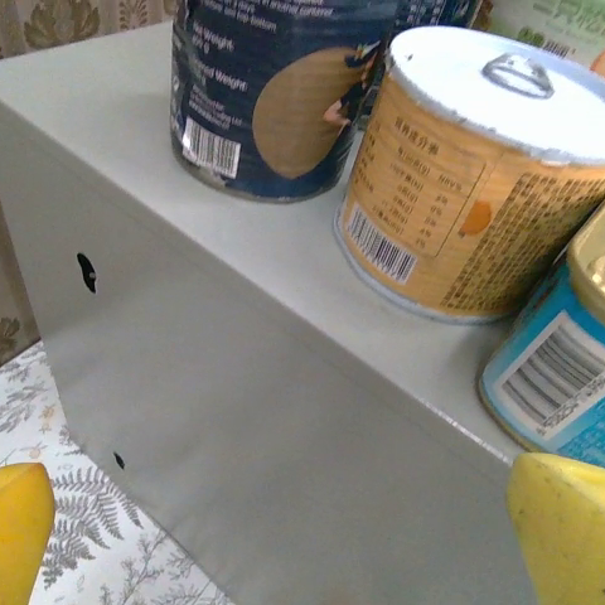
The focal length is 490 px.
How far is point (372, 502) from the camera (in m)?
0.18
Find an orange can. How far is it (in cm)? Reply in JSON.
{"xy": [480, 177], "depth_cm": 12.0}
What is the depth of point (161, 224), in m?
0.17
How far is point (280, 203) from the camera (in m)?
0.18
